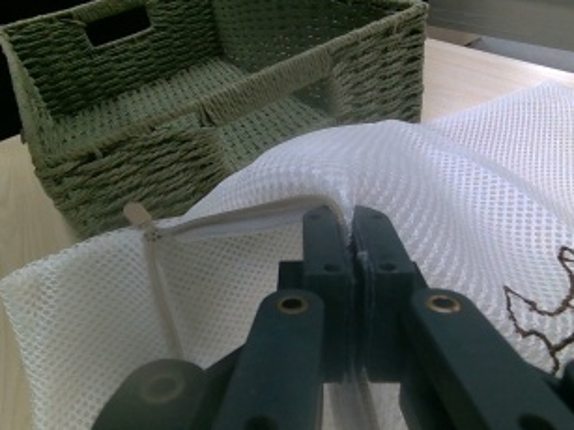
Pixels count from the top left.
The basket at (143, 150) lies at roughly 215 millimeters from the camera.
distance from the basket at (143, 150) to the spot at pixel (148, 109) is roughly 316 millimeters
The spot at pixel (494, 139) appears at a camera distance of 310 millimeters.
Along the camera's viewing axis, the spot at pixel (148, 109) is 502 millimeters out.
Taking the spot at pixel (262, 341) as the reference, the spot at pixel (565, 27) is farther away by 1212 millimeters.
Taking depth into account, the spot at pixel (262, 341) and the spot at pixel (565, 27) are 1644 millimeters apart.
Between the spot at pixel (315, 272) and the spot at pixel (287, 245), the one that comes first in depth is the spot at pixel (315, 272).
